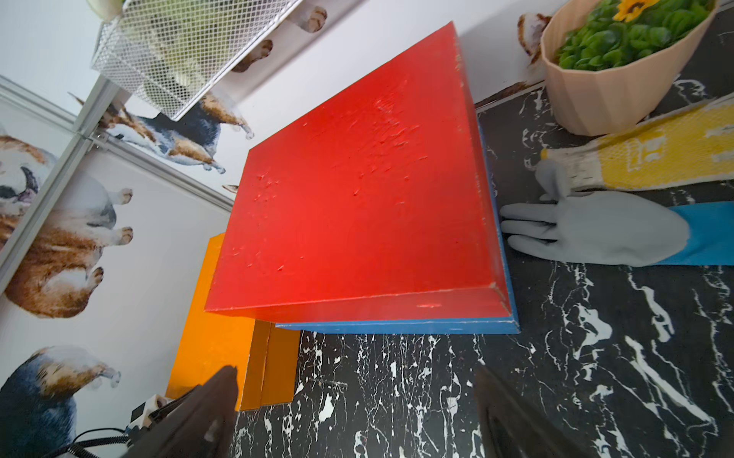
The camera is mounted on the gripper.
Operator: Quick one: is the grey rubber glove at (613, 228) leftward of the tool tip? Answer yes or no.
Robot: No.
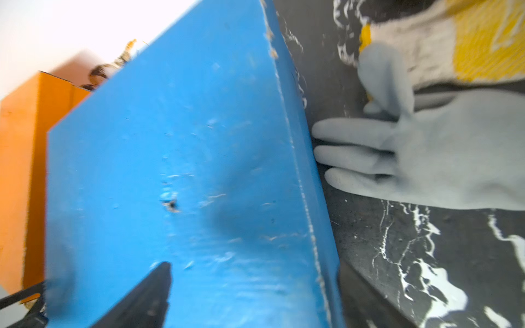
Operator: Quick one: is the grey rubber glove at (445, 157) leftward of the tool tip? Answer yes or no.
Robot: No.
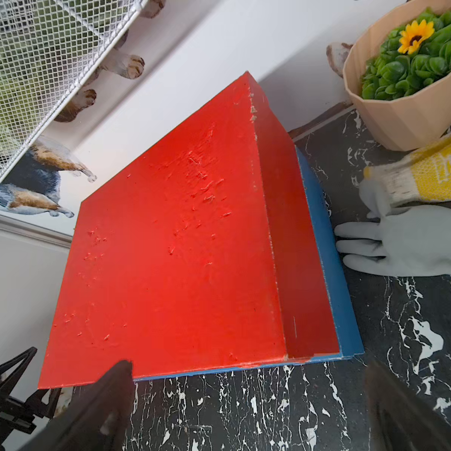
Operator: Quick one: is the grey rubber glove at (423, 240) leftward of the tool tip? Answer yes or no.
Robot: No.
